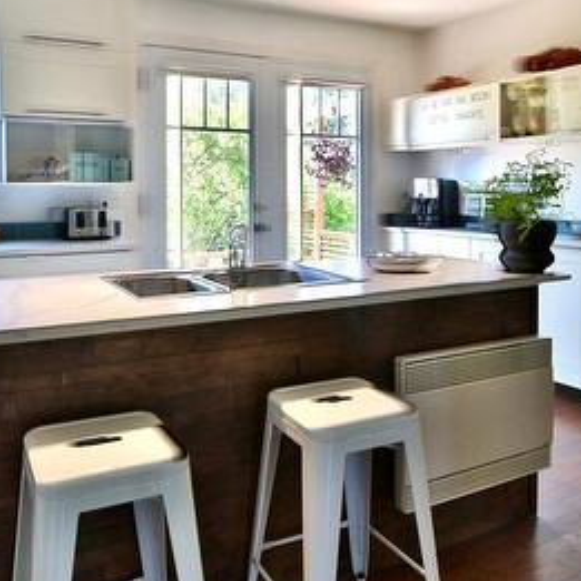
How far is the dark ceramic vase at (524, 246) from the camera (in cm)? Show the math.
Endpoints: (498, 234), (557, 234)
Physical size ≈ 21.6 cm
Apparent size = 557 − 498 = 59 px
Focal length ≈ 610 px
Distance from the camera = focal length × physical size ÷ apparent size = 610 × 21.6 ÷ 59 = 223.3 cm
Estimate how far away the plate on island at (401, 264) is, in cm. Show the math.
Endpoints: (369, 263), (439, 263)
Physical size ≈ 27.1 cm
Apparent size = 439 − 369 = 70 px
Distance from the camera = focal length × physical size ÷ apparent size = 610 × 27.1 ÷ 70 = 236.2 cm
